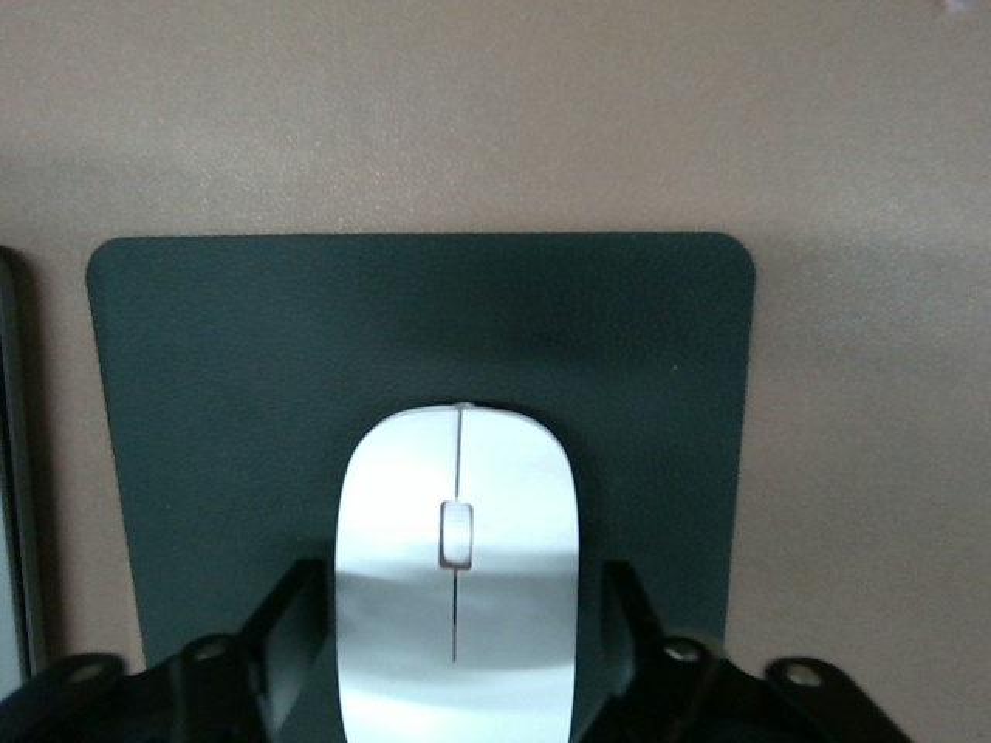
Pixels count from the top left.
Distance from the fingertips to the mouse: 32 mm.
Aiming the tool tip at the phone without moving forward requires 114 mm to the left and 17 mm up.
